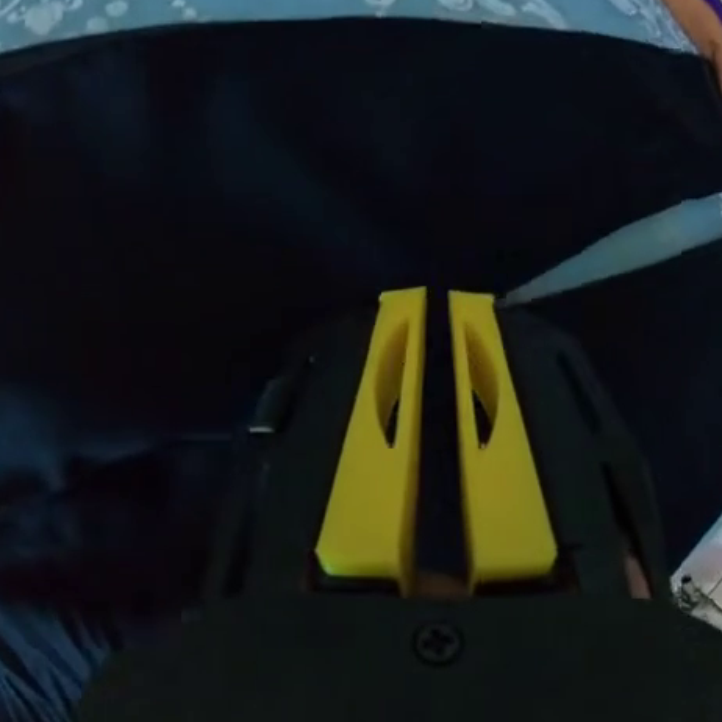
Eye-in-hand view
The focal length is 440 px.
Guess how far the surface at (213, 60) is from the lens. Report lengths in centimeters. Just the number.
22.6

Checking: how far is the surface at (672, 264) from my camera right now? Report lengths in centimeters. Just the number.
32.4

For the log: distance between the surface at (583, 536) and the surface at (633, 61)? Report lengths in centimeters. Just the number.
51.9

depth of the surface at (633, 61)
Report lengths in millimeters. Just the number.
343

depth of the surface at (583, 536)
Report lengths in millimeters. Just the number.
62

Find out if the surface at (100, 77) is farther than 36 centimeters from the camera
No.

